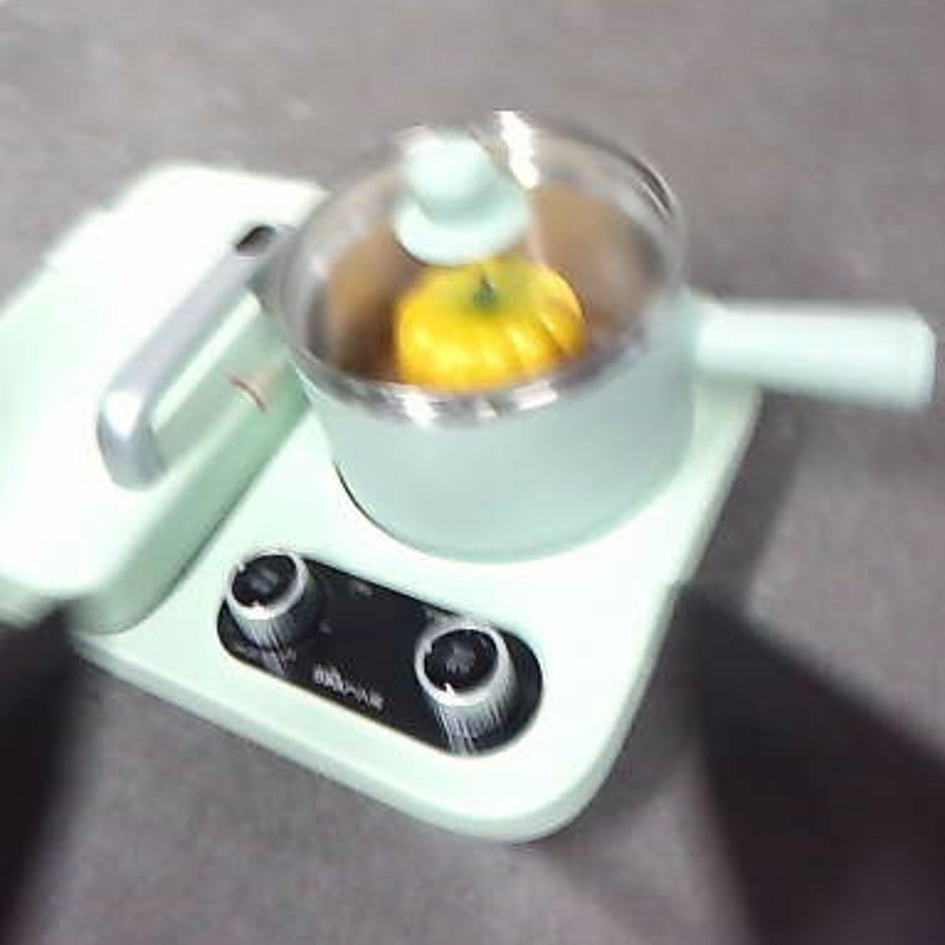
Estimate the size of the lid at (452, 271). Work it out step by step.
Physical span ≈ 15.5 cm
Edges: (274, 306), (679, 228)
Span in pixels = √((679 − 274)² + (306 − 228)²) = 412 px
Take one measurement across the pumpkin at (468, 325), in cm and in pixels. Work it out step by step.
Physical span ≈ 7.9 cm
Edges: (396, 338), (581, 307)
Span in pixels = √((581 − 396)² + (338 − 307)²) = 188 px
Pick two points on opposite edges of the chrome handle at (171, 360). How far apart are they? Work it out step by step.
Physical span ≈ 11.8 cm
Edges: (111, 474), (235, 241)
Span in pixels = √((235 − 111)² + (474 − 241)²) = 264 px
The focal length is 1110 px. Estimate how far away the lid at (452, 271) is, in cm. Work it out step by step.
Distance from the camera = focal length × physical span ÷ span in pixels = 1110 × 15.5 ÷ 412 = 41.8 cm
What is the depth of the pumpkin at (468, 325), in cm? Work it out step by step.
Distance from the camera = focal length × physical span ÷ span in pixels = 1110 × 7.9 ÷ 188 = 46.6 cm
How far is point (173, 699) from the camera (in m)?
0.45
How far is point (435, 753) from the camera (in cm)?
38.4
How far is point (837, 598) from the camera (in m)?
0.45
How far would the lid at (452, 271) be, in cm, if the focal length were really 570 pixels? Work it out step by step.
Distance from the camera = focal length × physical span ÷ span in pixels = 570 × 15.5 ÷ 412 = 21.4 cm
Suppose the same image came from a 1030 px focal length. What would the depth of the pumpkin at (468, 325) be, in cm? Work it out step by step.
Distance from the camera = focal length × physical span ÷ span in pixels = 1030 × 7.9 ÷ 188 = 43.3 cm
